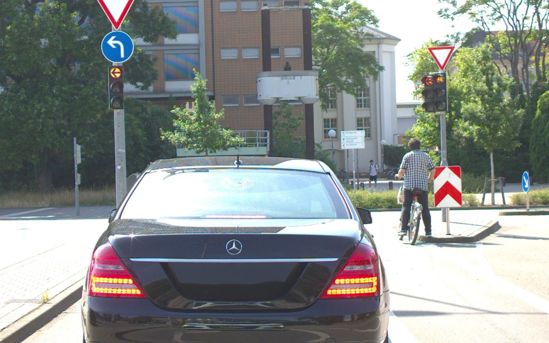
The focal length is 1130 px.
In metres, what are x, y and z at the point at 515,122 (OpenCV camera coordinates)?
(9.82, -1.97, 45.82)

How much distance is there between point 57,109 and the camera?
58.4 m

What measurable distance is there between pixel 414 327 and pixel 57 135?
49.9m

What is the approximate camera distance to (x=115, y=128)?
60.4 meters

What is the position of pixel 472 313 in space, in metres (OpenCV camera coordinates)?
(1.98, 1.41, 11.27)

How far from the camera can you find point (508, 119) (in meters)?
45.7

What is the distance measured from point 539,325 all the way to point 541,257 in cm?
729

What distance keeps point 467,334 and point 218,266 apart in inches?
176

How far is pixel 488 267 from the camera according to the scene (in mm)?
15865

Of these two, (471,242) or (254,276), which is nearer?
(254,276)

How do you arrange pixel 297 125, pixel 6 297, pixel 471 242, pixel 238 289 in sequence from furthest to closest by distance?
pixel 297 125, pixel 471 242, pixel 6 297, pixel 238 289

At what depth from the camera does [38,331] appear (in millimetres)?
9601

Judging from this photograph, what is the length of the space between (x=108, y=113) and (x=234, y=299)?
179ft

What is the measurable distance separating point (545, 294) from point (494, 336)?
3180mm

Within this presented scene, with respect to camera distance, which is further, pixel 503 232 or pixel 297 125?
pixel 297 125

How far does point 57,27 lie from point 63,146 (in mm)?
6142

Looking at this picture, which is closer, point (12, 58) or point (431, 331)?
point (431, 331)

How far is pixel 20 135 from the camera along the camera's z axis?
5870 cm

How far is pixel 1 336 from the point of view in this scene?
9.01 m

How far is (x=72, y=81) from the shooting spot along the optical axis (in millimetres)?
60279

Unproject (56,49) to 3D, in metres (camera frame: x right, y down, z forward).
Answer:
(-11.37, -6.35, 58.75)

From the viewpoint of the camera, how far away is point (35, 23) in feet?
189

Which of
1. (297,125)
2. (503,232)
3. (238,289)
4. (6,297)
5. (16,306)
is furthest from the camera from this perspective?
(297,125)
